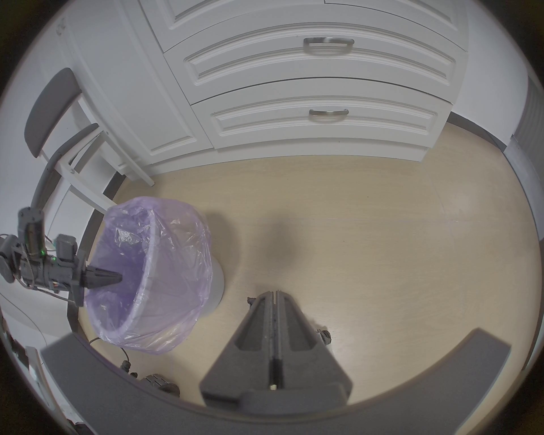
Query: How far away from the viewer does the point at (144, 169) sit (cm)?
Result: Around 63.7 centimeters.
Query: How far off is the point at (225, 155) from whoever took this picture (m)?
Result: Somewhere near 0.544 meters.
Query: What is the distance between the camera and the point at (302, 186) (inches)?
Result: 17.3 inches from the camera.
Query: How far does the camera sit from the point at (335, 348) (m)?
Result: The camera is 0.230 meters from the point at (335, 348).
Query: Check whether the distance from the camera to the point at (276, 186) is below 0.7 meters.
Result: Yes.
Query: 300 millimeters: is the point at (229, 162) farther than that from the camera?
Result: Yes.
